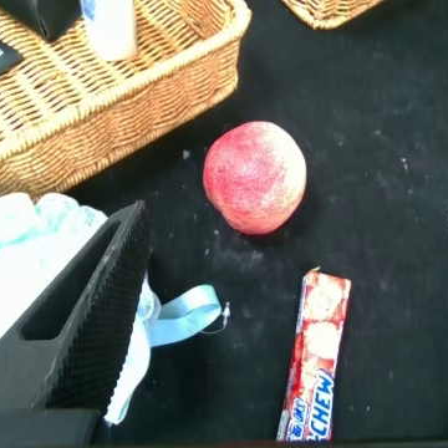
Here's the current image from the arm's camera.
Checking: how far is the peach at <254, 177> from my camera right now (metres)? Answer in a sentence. The range from the camera to the peach at <254, 177> is 0.233 m.
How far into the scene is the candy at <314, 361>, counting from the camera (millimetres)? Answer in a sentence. From the viewpoint of this photo, the candy at <314, 361> is 243 mm away.
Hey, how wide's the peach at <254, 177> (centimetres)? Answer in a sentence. Side to side, the width of the peach at <254, 177> is about 6.4 cm.
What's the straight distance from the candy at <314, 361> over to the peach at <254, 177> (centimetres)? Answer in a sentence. The actual distance between the candy at <314, 361> and the peach at <254, 177> is close to 11.6 cm.
